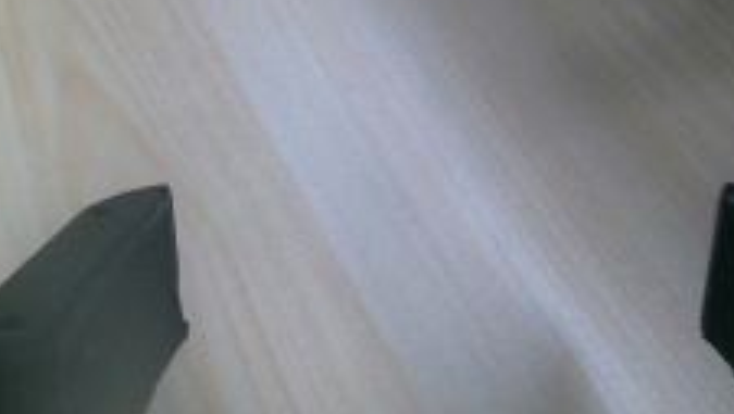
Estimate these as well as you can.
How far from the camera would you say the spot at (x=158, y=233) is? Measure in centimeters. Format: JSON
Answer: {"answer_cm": 9.3}
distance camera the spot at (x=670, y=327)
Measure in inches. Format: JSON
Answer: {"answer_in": 5.8}
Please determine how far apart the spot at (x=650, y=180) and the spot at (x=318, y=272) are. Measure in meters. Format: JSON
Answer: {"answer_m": 0.077}
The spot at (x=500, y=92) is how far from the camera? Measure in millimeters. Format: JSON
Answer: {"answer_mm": 168}
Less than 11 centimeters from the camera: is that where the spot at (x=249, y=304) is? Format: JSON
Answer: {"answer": false}
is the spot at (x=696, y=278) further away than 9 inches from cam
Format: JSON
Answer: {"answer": false}
